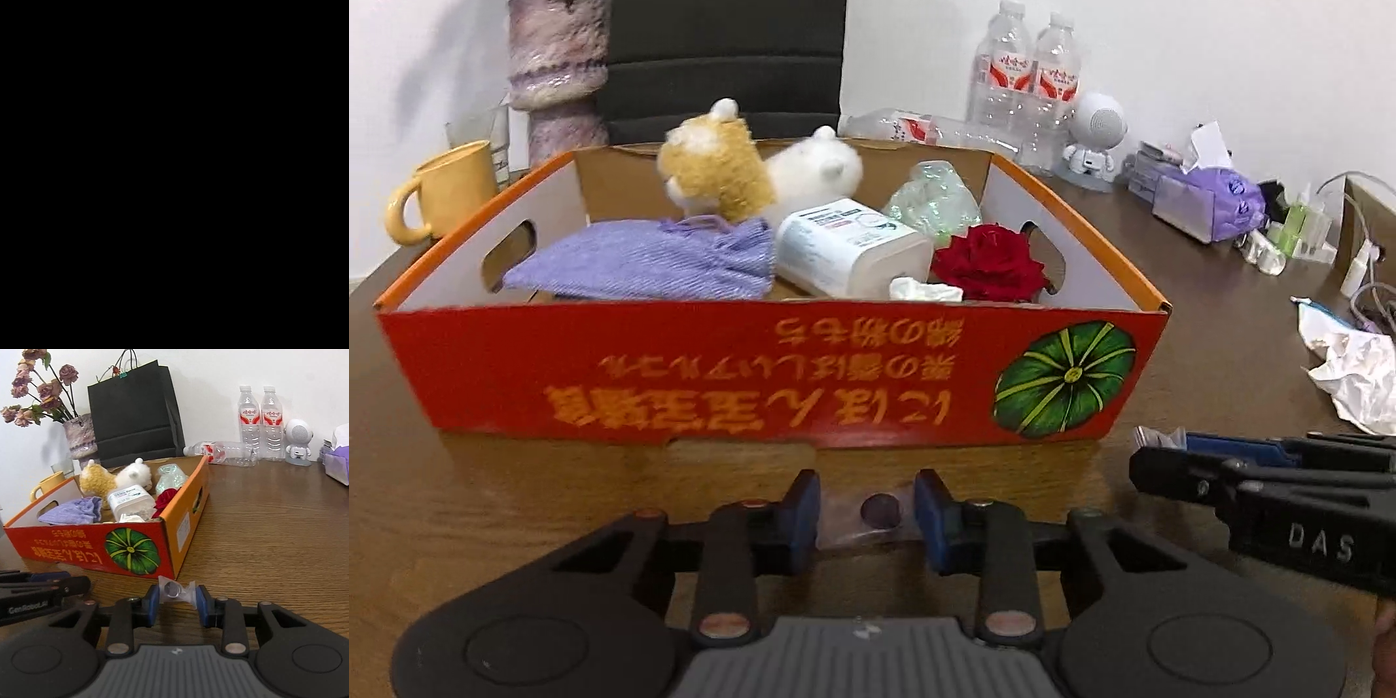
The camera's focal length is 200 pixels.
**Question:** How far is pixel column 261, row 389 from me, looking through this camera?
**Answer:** 45.0 cm

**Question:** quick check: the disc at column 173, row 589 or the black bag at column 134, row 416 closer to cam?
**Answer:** the disc

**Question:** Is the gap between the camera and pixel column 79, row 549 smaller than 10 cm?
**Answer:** no

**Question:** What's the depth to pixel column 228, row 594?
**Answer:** 17.0 cm

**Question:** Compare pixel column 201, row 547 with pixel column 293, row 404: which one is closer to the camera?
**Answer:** pixel column 201, row 547

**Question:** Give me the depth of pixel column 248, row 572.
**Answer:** 18.7 cm

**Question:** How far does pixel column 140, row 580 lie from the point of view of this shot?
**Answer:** 20.4 cm

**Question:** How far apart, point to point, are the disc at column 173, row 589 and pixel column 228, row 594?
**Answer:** 6.3 cm

